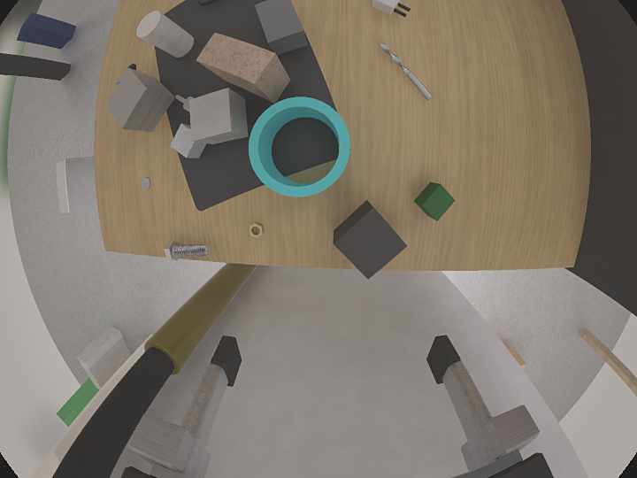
[request] What's the camera depth reading for the box at pixel 245,65? Reply in plain English.
[reply] 0.163m.
[request] Looking at this photo, what's the depth of the nut at pixel 253,232? Reply in plain English.
[reply] Maybe 0.279m.
[request] depth of the spot at pixel 329,439
Reply in plain English.
[reply] Close to 0.295m.
